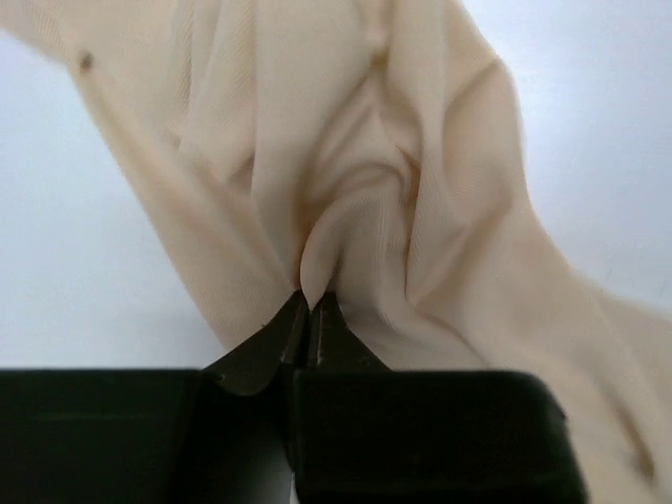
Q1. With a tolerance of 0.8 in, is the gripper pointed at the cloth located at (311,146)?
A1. No

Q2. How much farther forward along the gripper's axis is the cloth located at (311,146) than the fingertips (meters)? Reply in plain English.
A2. The cloth located at (311,146) lies ahead of the gripper tips, along the gripper axis, by 0.021 m.

